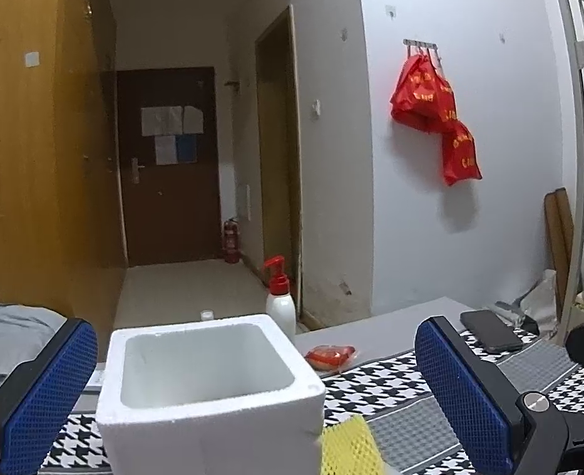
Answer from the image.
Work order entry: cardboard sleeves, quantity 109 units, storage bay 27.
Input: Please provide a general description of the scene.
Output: The photo shows an indoor room in which an open, empty container stands on a surface covered with a patterned cloth, with a pump bottle and other small items nearby. Behind it, a corridor leads to a closed door with papers attached to it. Bags hang from hooks on the wall to the right, and parts of the gripper are visible at the lower edges.
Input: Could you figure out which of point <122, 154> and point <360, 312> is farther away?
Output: Point <122, 154>.
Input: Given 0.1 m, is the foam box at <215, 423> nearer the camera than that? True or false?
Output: False.
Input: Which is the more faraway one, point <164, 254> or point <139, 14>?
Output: Point <164, 254>.
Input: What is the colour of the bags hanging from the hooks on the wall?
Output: The hanging bags are red.
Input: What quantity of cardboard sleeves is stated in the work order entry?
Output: The stated quantity of cardboard sleeves is 109 units.
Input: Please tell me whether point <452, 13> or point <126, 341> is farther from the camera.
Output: Point <452, 13>.
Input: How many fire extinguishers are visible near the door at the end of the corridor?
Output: There is one fire extinguisher visible near the door.
